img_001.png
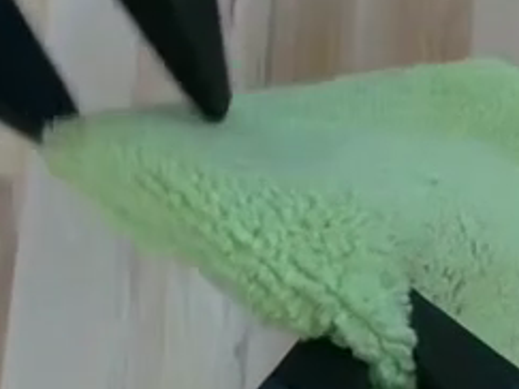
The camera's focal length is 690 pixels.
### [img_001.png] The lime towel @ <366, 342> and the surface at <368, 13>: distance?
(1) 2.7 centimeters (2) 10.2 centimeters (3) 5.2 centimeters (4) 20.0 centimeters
4

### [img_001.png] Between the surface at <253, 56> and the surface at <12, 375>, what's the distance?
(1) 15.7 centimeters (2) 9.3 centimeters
1

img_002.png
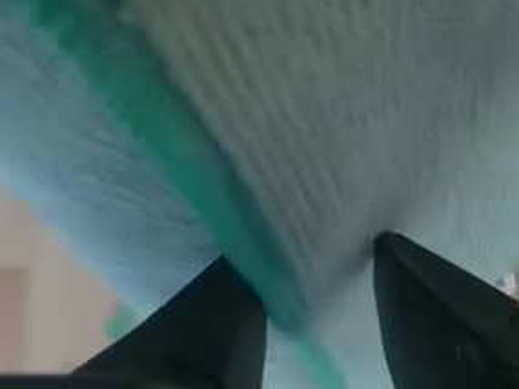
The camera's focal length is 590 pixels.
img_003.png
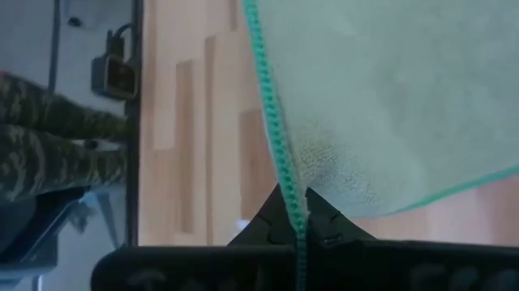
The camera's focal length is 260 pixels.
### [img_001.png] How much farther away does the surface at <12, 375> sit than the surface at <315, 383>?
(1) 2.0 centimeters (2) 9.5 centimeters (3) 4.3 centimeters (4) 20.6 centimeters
4

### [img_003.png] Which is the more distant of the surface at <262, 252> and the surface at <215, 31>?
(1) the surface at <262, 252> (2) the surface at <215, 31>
2

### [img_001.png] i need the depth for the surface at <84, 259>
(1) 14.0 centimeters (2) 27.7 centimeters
2

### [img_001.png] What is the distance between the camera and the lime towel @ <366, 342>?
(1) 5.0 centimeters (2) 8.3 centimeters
2

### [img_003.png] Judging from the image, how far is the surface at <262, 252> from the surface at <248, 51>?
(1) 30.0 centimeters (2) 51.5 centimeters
1

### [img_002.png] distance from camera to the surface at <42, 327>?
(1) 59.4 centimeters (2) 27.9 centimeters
2

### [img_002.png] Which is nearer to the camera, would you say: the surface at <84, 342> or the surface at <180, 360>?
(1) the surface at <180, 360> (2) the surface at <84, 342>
1

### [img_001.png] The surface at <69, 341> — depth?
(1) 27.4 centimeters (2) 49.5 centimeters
1

